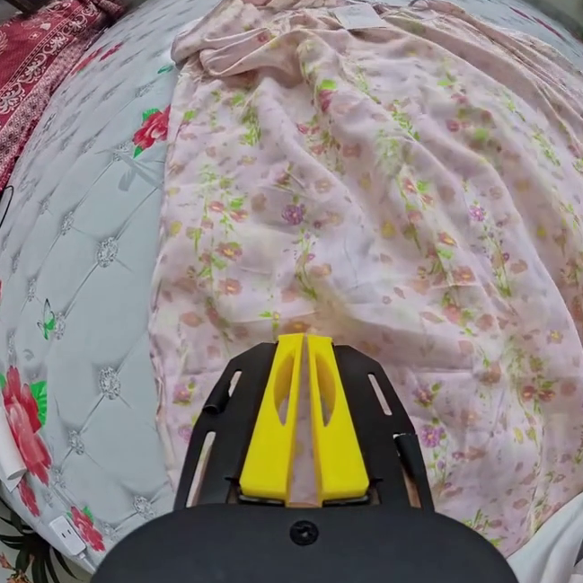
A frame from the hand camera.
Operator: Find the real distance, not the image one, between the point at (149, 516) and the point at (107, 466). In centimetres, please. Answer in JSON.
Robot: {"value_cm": 8}
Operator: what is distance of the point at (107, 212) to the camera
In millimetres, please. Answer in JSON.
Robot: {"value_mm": 258}
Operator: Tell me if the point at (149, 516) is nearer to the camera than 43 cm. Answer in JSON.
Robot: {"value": true}
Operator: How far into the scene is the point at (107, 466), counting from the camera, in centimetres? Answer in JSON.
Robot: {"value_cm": 20}
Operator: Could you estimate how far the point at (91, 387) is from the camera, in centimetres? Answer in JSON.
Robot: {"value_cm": 22}
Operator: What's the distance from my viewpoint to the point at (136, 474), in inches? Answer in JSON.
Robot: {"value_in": 8}
